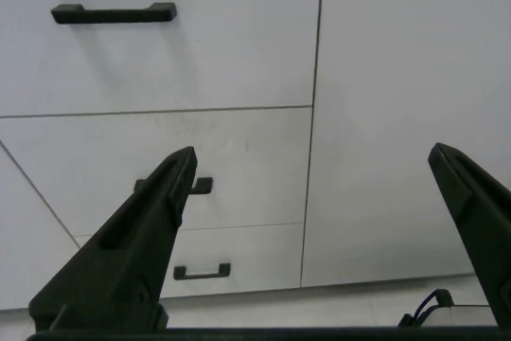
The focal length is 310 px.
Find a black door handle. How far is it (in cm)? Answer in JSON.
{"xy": [129, 17], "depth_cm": 26.8}
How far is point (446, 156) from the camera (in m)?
0.118
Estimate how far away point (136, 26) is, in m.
0.289
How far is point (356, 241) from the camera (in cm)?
55.6
